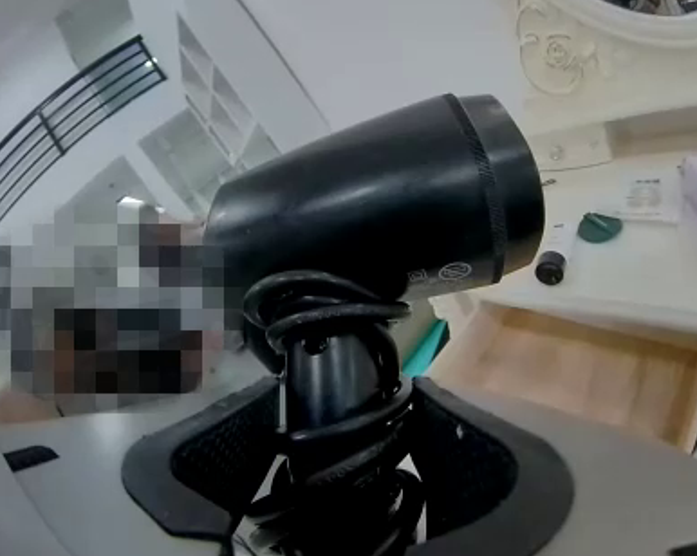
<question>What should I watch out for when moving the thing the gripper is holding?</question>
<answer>Don't let its cord snag.</answer>
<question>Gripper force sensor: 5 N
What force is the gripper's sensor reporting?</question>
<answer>The gripper's force sensor reports 5 N.</answer>
<question>whether the spot at <347, 428> is farther from the viewer than the spot at <535, 271>
(Y/N)</question>
<answer>N</answer>
<question>Which is closest to the camera between the spot at <271, 396> and the spot at <123, 56>?</question>
<answer>The closer one is the spot at <271, 396>.</answer>
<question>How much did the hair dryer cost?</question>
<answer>I can't tell its price from a photo.</answer>
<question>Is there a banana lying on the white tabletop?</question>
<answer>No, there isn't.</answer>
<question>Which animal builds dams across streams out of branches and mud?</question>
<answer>The beaver.</answer>
<question>Determine whether the hair dryer seen at <376, 213> is located at a distance greater than 20 cm from the camera. (Y/N)</question>
<answer>N</answer>
